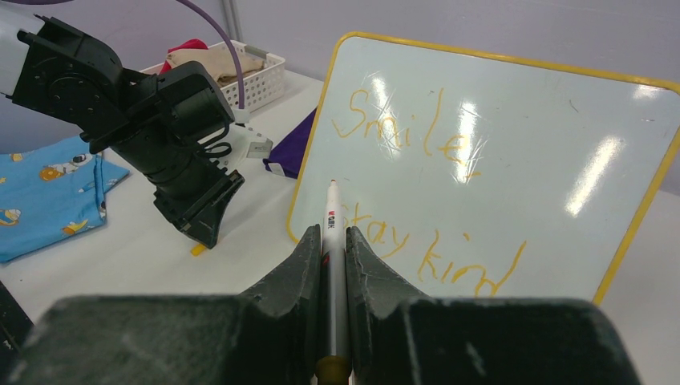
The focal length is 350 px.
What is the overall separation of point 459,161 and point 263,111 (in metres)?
0.519

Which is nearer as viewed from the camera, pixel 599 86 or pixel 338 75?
pixel 599 86

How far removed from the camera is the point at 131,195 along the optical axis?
22.52 inches

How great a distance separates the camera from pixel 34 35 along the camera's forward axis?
25.7 cm

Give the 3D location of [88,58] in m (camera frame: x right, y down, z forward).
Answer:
(-0.204, -0.110, 0.280)

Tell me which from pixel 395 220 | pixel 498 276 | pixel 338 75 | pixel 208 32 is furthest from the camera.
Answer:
pixel 208 32

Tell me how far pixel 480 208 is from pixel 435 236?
0.184 feet

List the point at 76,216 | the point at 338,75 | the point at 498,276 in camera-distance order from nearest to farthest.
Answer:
the point at 498,276, the point at 338,75, the point at 76,216

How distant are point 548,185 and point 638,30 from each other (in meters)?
0.360

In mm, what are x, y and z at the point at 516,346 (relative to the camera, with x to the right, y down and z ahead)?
(16, 14, 31)

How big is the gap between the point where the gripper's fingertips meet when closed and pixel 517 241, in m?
0.260

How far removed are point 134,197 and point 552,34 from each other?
2.384ft

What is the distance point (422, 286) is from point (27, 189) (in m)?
0.638

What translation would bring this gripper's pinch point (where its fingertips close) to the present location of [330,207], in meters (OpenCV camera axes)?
(-0.002, -0.010, 0.020)

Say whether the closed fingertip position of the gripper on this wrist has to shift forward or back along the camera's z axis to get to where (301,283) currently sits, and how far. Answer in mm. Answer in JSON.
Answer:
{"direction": "back", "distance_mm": 64}

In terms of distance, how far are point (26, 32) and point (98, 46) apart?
5.7 centimetres

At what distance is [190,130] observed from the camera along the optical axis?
341 mm

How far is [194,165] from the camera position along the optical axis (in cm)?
38.9

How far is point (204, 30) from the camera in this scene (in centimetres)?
88.6

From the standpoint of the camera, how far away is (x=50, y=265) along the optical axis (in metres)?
0.472

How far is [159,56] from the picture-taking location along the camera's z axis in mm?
815

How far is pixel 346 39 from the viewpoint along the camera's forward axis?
1.392ft

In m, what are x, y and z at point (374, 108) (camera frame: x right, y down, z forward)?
(0.043, -0.100, 0.408)

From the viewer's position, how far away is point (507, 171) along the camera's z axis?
1.114 ft

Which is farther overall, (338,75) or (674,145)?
(338,75)

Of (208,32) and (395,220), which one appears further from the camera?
(208,32)

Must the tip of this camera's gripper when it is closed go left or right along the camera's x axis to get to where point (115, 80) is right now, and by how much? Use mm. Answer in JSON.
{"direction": "left", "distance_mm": 190}
